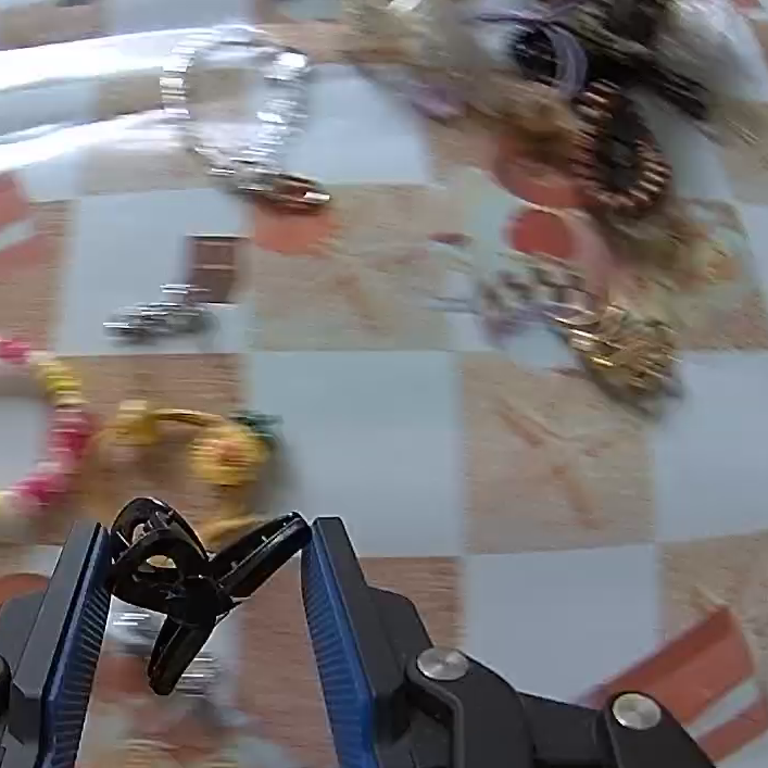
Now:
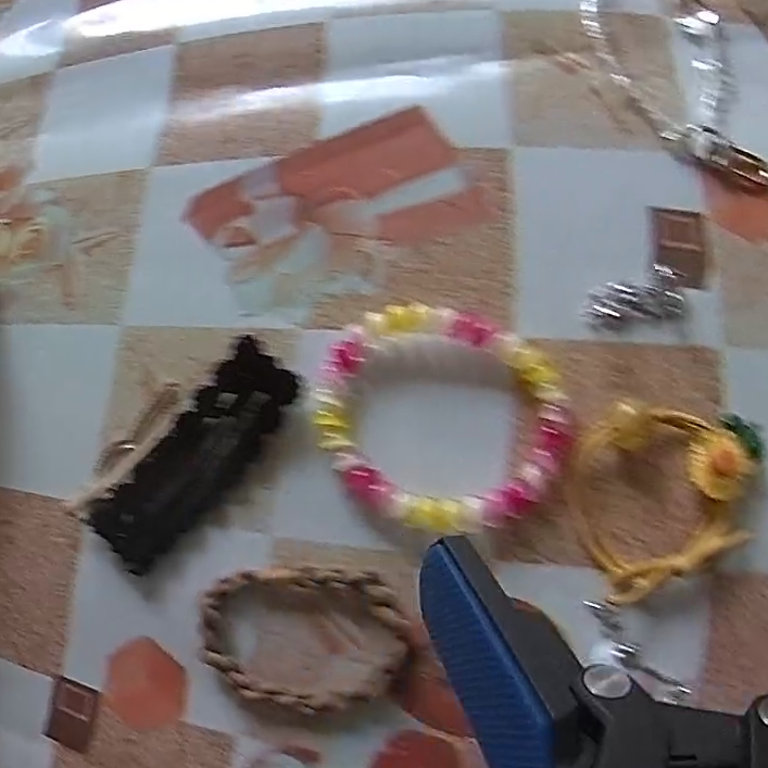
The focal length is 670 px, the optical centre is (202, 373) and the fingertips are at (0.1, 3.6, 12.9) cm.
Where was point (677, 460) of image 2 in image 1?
[186, 452]
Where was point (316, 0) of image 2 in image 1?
out of view
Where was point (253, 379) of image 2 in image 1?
out of view
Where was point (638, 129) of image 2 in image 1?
[193, 170]
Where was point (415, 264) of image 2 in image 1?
out of view
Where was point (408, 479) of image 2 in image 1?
out of view
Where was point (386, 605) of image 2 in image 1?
out of view
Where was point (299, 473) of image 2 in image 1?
out of view
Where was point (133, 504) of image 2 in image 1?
out of view
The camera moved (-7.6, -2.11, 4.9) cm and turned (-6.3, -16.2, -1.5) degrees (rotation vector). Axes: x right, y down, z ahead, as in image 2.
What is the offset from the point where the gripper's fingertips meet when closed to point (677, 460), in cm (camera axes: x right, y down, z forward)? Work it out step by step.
Match in image 1: (186, 452)
Lens distortion: too large to triangulate
Depth ~ 14.8 cm
Right of the camera ~ 13.0 cm
Down from the camera ~ 2.4 cm
From the fingertips = (right, down, depth) - fingertips = (13.0, 2.4, 14.8) - (0.1, 3.6, 12.9) = (12.9, -1.2, 1.9) cm
Between the fingers? no
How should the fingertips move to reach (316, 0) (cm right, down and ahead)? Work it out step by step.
Match in image 1: out of view, so can't triangulate
Depth ~ 23.5 cm
Right of the camera ~ 4.5 cm
Down from the camera ~ -14.9 cm
From the fingertips = (right, down, depth) - fingertips = (4.5, -14.9, 23.5) - (0.1, 3.6, 12.9) = (4.4, -18.5, 10.6) cm
Between the fingers? no
